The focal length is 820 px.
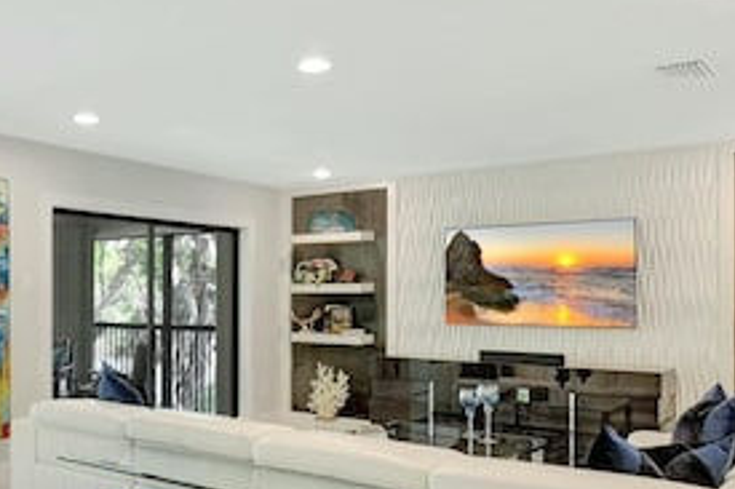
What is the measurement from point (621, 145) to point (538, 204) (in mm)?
838

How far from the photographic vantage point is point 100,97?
4613 mm

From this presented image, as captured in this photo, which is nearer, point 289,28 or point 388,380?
point 289,28

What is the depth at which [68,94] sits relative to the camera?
14.8 ft

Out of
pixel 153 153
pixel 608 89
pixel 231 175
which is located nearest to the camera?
pixel 608 89

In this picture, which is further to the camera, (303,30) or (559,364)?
(559,364)

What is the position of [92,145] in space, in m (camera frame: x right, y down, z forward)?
(-2.06, -0.75, 5.95)

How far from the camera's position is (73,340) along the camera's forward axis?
6.72 meters

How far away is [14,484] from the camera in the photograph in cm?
425

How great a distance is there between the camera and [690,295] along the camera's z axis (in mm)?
6633

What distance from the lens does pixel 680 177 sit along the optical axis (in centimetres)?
674

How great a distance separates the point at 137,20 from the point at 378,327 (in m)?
4.93

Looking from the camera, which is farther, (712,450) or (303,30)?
(303,30)

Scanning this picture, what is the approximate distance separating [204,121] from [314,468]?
2.94 m

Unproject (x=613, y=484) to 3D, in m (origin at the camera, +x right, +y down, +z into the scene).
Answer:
(0.75, 0.76, 2.73)

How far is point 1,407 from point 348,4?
11.8ft

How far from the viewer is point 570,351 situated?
23.1ft

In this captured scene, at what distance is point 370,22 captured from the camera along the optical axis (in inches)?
144

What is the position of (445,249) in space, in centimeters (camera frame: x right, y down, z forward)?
(62, 7, 758)

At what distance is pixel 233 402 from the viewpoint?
7965 mm

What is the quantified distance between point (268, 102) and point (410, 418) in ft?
10.5

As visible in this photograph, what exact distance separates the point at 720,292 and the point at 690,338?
37 centimetres

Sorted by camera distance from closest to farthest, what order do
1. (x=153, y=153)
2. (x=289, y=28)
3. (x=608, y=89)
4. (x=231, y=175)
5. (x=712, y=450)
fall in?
(x=712, y=450) < (x=289, y=28) < (x=608, y=89) < (x=153, y=153) < (x=231, y=175)
